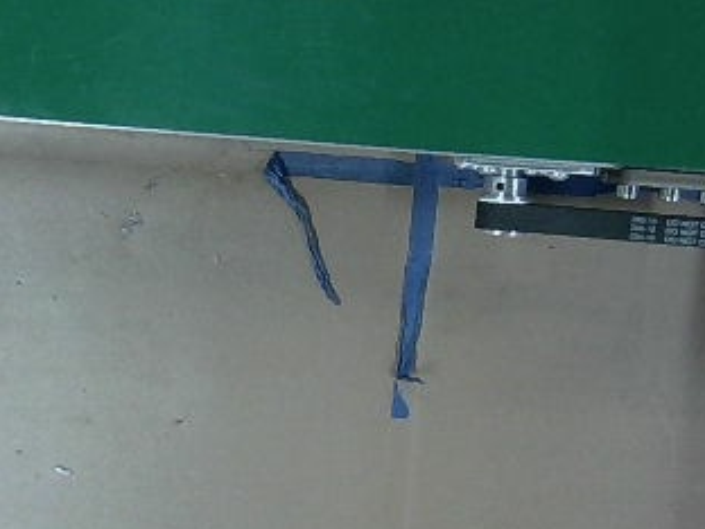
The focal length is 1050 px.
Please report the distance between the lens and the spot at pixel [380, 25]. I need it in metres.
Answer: Around 0.353 m
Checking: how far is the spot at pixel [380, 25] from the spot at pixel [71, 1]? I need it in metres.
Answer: Around 0.102 m
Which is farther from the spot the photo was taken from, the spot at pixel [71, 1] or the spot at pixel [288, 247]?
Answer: The spot at pixel [288, 247]
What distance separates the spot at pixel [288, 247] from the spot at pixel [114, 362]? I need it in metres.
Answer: Around 0.086 m
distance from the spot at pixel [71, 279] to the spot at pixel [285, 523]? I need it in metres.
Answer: Around 0.135 m
